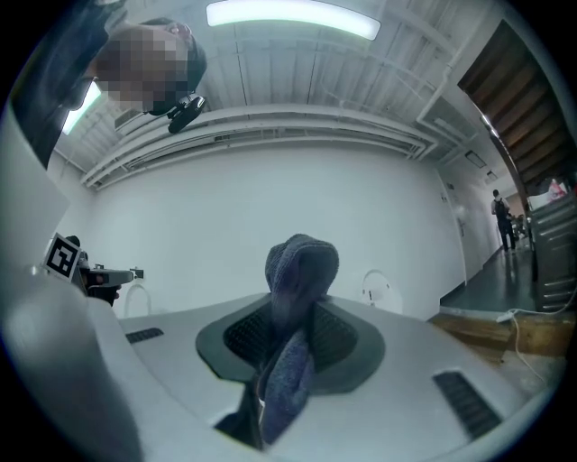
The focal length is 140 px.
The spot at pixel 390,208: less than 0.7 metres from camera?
no
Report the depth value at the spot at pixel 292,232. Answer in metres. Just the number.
1.237
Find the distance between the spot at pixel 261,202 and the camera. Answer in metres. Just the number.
1.307
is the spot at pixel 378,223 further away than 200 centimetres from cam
no
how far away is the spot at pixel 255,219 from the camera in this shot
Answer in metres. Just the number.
1.257
